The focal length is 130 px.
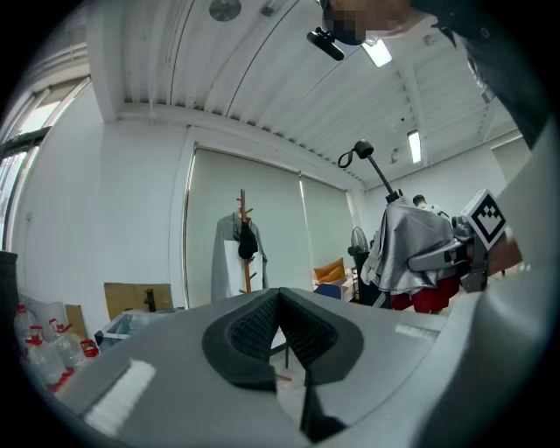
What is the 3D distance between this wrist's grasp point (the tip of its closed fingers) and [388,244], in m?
0.203

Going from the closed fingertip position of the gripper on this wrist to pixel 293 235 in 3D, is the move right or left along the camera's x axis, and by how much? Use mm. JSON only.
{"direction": "right", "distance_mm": 200}

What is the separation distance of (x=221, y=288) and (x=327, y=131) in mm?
2392

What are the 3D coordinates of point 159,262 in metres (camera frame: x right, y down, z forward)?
(-0.952, 0.312, 0.814)

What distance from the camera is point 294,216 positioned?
2014 mm

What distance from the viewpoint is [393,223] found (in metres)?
0.192

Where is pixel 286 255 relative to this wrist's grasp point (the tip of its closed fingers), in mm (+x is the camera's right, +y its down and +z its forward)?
(90, 395, 1647)

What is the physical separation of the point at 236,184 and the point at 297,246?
3.962 ft

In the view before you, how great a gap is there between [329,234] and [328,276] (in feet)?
2.746

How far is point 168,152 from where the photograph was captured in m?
1.000

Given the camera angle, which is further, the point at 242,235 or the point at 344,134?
the point at 344,134

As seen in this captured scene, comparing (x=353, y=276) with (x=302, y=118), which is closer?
(x=302, y=118)

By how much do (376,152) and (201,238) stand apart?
3.360 metres

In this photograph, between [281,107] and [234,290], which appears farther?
[281,107]

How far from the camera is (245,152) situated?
5.455 feet

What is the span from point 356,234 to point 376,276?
2228mm

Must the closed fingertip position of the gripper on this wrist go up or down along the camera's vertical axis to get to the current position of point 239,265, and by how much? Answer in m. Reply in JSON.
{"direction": "down", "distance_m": 0.248}

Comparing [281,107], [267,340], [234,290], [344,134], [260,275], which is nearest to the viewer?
[267,340]

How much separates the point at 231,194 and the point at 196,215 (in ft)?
1.563

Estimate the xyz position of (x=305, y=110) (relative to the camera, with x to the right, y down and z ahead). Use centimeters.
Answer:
(34.9, -148.5, 141.2)

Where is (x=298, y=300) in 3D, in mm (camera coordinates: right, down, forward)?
(13, 53, 83)

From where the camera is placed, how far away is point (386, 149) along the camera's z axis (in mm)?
2022

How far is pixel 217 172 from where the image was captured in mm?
1461

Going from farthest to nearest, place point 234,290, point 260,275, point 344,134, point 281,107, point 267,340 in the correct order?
point 344,134
point 281,107
point 260,275
point 234,290
point 267,340

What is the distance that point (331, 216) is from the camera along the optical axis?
2.585m

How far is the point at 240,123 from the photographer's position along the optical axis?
1.491m

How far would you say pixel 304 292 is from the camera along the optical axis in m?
0.095
